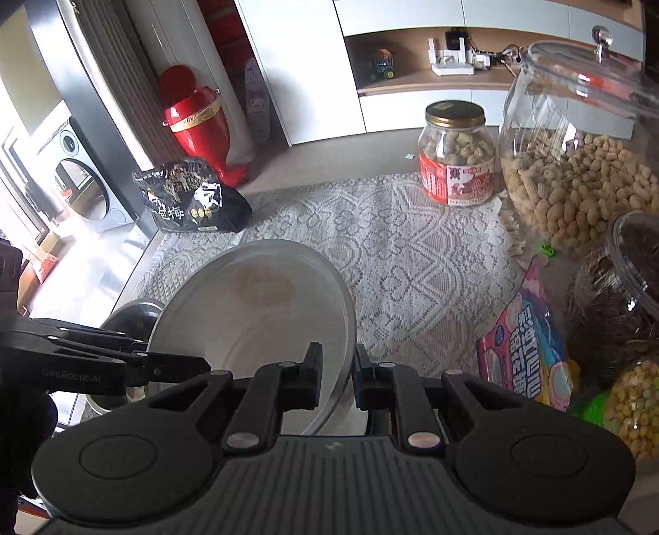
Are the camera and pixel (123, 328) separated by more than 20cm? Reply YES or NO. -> YES
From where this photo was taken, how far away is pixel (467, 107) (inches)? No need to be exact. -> The depth is 14in.
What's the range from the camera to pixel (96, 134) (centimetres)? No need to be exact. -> That's 113cm.
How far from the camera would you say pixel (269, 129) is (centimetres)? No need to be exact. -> Roughly 176cm from the viewpoint.
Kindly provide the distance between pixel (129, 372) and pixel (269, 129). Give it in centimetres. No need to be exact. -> Around 193cm.
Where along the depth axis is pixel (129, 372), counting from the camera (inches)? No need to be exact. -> 5in or so.
